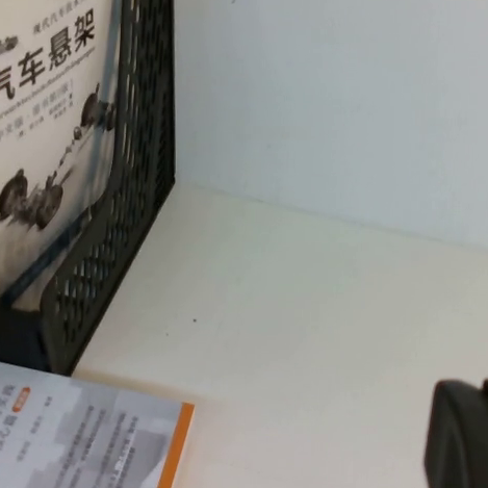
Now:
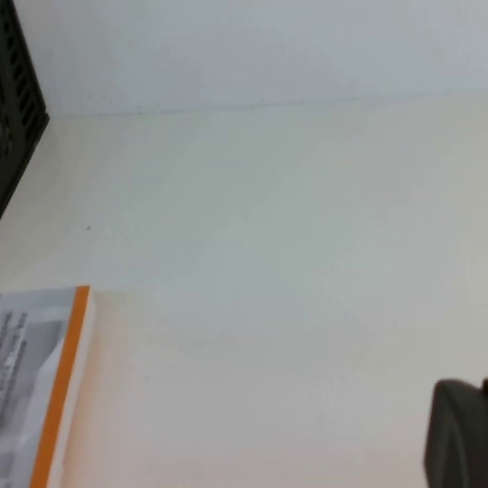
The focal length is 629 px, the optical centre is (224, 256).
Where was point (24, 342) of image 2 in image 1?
[132, 449]
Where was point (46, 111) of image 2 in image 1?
[174, 176]
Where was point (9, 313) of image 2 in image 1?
[123, 414]
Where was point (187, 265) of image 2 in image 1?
[277, 390]
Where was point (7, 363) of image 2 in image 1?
[116, 468]
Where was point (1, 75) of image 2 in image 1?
[150, 155]
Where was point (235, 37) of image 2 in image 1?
[367, 164]
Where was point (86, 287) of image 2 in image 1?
[191, 406]
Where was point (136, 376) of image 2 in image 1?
out of view
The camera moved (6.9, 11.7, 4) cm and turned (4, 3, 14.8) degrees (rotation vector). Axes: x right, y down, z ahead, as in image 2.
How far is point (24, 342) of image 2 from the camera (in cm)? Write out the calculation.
Match in image 1: (132, 449)
Lens distortion: small
With the camera's turn undone = (132, 449) rotated by (-4, -3, -14.8) degrees = (156, 521)
Shift in y = 521 − 342 = 179 px
Pixels from centre = 521 − 256 = 265 px
Depth = (focal length × move down − pixels from centre × move ahead) / shift = (629 × 11.7 − 265 × 4) / 179 = (7359.3 − 1060) / 179 = 6299.3 / 179 = 35.2 cm
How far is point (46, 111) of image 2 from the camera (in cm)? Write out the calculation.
Match in image 1: (174, 176)
Lens distortion: small
With the camera's turn undone = (174, 176) rotated by (-4, -3, -14.8) degrees = (128, 239)
Shift in y = 239 − 111 = 128 px
Pixels from centre = 239 − 256 = -17 px
Depth = (focal length × move down − pixels from centre × move ahead) / shift = (629 × 11.7 − (-17) × 4) / 128 = (7359.3 − (-68)) / 128 = 7427.3 / 128 = 58.0 cm
